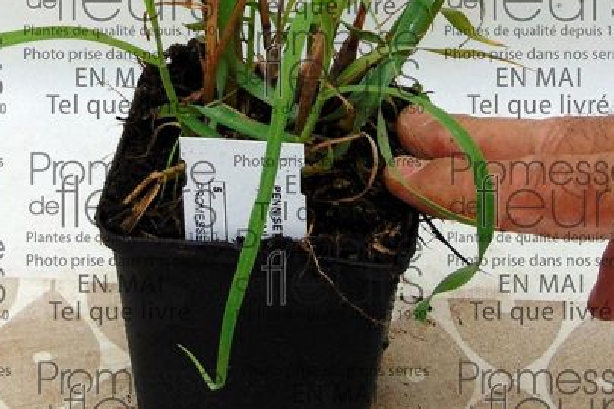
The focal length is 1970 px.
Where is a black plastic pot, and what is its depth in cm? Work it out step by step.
Position in the image: (271, 347)
Endpoints: (119, 289), (371, 396)
Apparent span = √((371 - 119)² + (396 - 289)²) = 274 px
Physical span ≈ 7.7 cm
Distance from the camera = focal length × physical span / apparent span = 1970 × 7.7 / 274 = 55.4 cm
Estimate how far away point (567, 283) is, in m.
0.651
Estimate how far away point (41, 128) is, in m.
0.710
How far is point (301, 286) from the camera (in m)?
0.537
